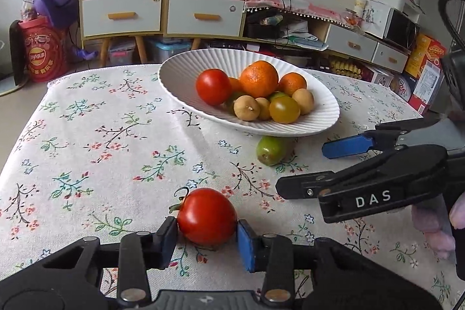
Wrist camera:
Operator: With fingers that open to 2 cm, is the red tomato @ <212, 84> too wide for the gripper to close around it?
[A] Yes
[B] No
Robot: A
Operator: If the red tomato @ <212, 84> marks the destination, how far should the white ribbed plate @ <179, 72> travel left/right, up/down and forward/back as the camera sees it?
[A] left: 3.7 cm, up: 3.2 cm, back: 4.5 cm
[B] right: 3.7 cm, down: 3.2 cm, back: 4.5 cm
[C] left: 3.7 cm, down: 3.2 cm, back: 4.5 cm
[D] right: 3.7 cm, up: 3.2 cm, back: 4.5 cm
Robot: B
